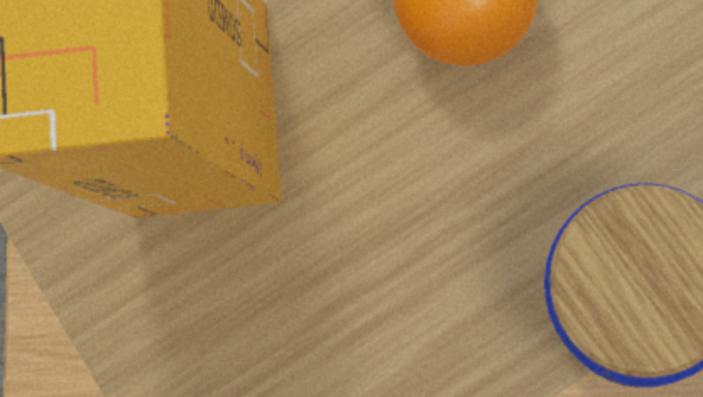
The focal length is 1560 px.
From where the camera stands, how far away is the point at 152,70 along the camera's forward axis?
0.548 m

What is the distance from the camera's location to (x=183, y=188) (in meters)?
0.656

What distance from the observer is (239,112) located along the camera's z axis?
653mm

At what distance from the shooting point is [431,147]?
2.338ft

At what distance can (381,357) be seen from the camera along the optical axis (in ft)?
2.311

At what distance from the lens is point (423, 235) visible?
2.324 feet

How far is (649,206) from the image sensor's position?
579mm

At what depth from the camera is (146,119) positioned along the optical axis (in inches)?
21.48

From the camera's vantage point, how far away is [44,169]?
58.7 centimetres
